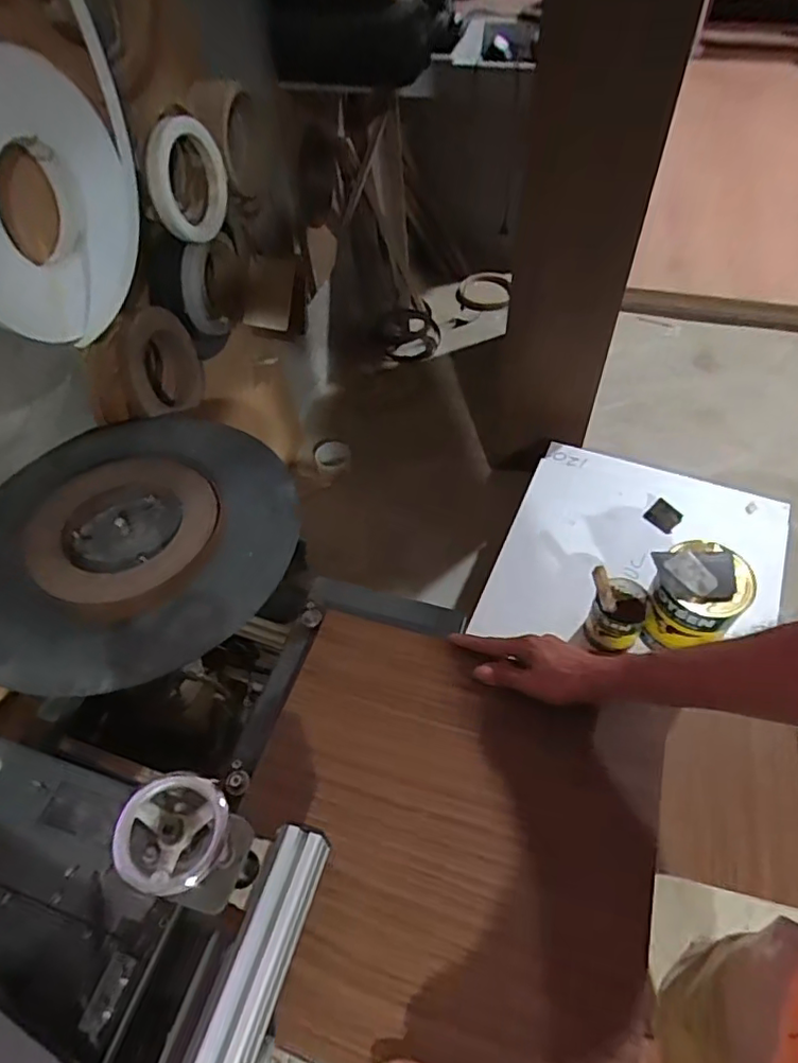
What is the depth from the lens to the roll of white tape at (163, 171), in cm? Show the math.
Edge pixels: (186, 114), (186, 241)
Real span parallel to the image plane ≈ 22.2 cm
Span in pixels = 241 - 114 = 127 px
Focal length ≈ 610 px
Depth = focal length * real span / span in pixels = 610 * 22.2 / 127 = 106.6 cm
